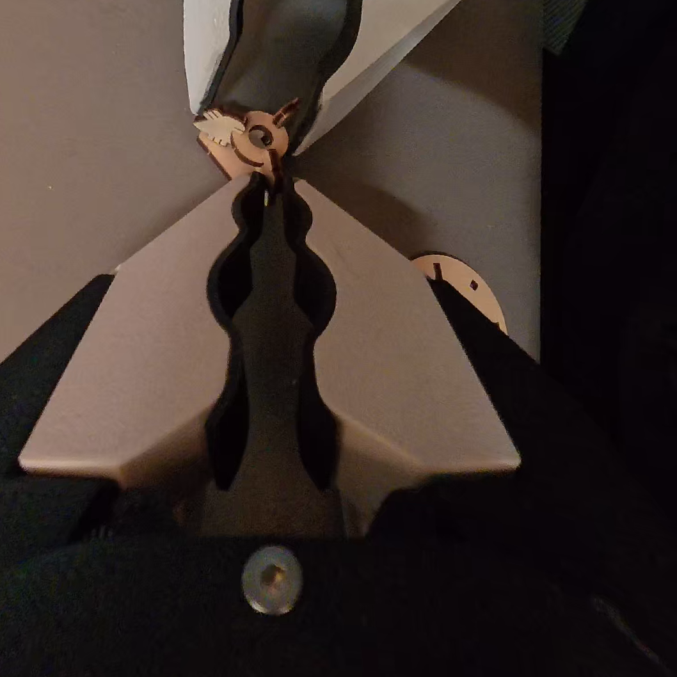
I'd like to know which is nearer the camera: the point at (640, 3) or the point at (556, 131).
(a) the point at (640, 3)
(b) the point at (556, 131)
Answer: a
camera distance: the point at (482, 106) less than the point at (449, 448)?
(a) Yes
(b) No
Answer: b
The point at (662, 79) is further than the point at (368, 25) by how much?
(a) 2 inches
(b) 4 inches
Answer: a
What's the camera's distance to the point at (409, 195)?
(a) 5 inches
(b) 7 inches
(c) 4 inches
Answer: b
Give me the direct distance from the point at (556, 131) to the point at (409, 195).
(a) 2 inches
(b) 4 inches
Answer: b
